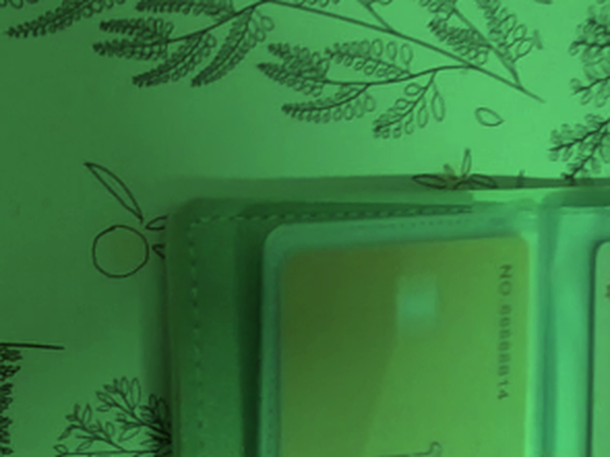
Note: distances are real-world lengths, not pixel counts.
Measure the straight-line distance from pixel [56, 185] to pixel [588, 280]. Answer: Taking depth into account, pixel [56, 185] and pixel [588, 280] are 10.5 cm apart.
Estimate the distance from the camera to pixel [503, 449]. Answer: The distance between the lens and pixel [503, 449] is 15.0 cm.
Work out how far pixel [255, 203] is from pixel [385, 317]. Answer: The 3D distance between pixel [255, 203] and pixel [385, 317] comes to 2.9 cm.
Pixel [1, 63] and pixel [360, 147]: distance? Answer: From pixel [1, 63] to pixel [360, 147] it is 6.1 cm.
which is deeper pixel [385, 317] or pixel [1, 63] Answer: Of pixel [385, 317] and pixel [1, 63], the one farther from the camera is pixel [385, 317].
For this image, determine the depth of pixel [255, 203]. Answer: Pixel [255, 203] is at a depth of 12.9 cm.
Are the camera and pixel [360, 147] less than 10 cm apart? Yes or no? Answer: no
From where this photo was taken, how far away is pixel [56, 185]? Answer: The range from the camera to pixel [56, 185] is 11.2 cm.
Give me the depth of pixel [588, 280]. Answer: Pixel [588, 280] has a depth from the camera of 16.2 cm.
